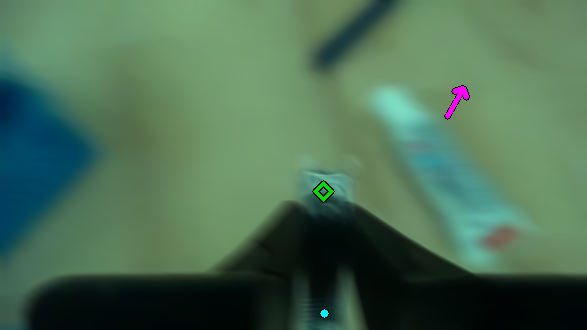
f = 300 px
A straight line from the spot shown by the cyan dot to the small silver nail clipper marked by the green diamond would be 42 mm long.
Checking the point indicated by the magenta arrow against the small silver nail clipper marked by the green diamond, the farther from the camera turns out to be the point indicated by the magenta arrow.
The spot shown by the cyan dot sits 102 mm from the camera.
